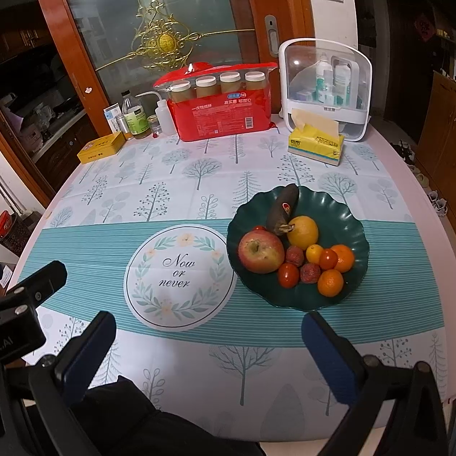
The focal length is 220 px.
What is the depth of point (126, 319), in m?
0.339
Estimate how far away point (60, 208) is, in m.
0.586
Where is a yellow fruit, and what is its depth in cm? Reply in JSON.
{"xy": [304, 233], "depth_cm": 30.7}
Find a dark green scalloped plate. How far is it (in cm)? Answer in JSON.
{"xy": [334, 220], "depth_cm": 35.2}
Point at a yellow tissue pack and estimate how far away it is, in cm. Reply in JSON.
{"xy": [307, 140], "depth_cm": 44.7}
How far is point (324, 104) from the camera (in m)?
0.428
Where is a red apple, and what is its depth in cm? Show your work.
Location: (260, 250)
Endpoints: (238, 252), (284, 252)
Size in pixels = 284 - 238 = 46 px
Real size: about 6.6 cm
Distance from the camera = focal length * real size / size in pixels = 220 * 6.6 / 46 = 31.6 cm
